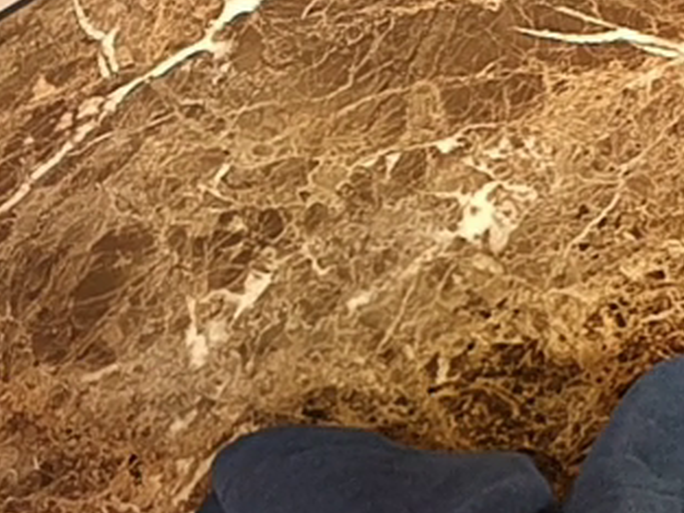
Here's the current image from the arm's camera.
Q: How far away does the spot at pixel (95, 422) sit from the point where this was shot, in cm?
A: about 27.2 cm
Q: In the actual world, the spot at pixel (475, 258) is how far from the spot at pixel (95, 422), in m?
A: about 0.156 m
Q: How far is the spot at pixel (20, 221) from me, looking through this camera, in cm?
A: about 31.9 cm
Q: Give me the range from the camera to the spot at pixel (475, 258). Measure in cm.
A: about 27.2 cm
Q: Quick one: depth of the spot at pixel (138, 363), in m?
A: about 0.279 m
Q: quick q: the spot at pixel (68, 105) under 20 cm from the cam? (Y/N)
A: N
